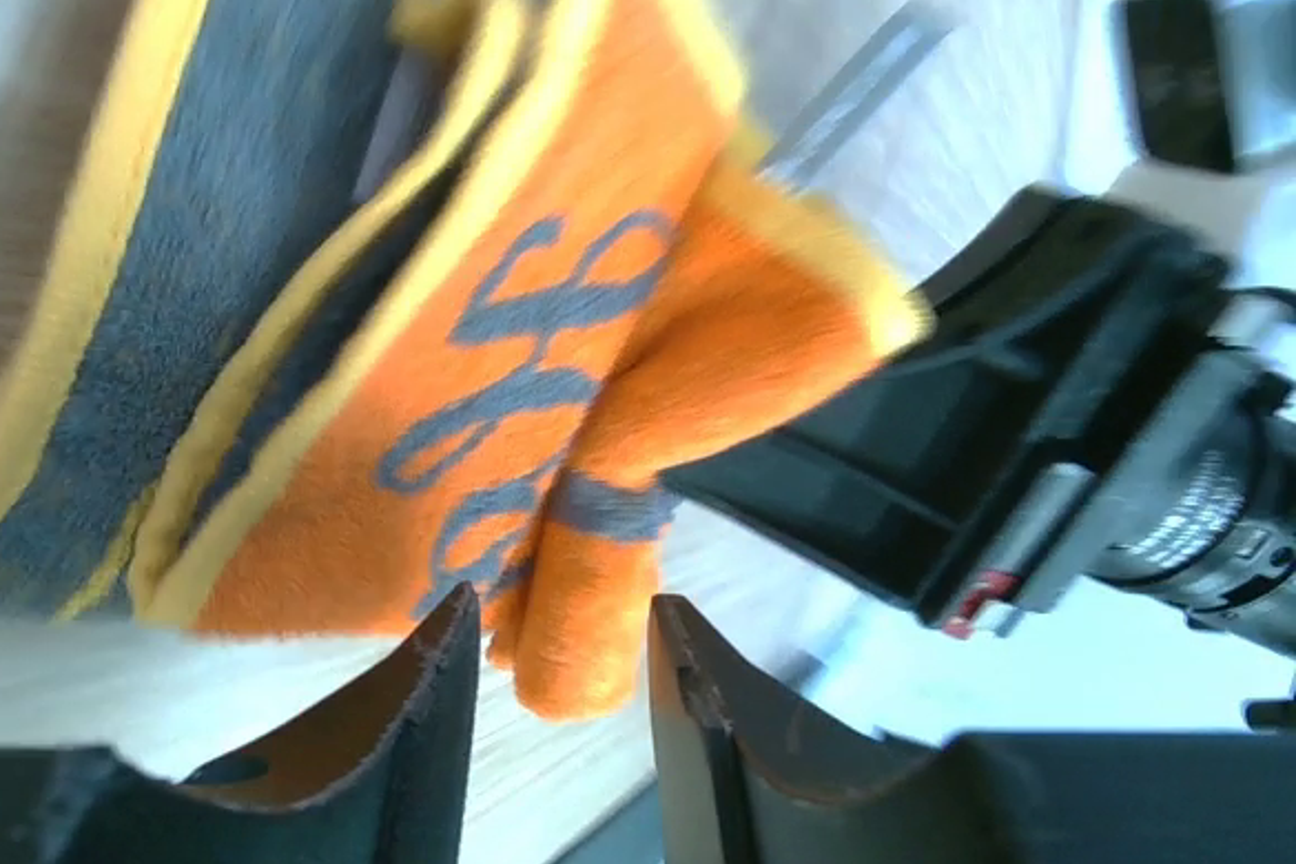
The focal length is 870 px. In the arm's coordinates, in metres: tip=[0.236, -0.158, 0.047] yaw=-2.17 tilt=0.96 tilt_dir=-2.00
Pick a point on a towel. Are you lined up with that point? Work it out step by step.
Towel: at (300, 419)
Spot straight below the gripper: (447, 532)
Offset right in the image ≈ -0.019 m
Offset up in the image ≈ 0.035 m
Image right, in the arm's axes = (cos(yaw), sin(yaw)) = (cos(-2.17), sin(-2.17)) = (-0.564, -0.826)
Image up, in the arm's axes = (-sin(yaw), cos(yaw)) = (0.826, -0.564)
Move = offset right × image right + offset up × image up = -0.019 × (-0.564, -0.826) + 0.035 × (0.826, -0.564) = (0.040, -0.004) m
New position = tip + move = (0.236, -0.158) + (0.040, -0.004) = (0.276, -0.162) m
Distance to move = √(0.040² + (-0.004)²) = 0.040 m
Lined up (within 0.02 m)? 0.040 ≥ 0.02, so no
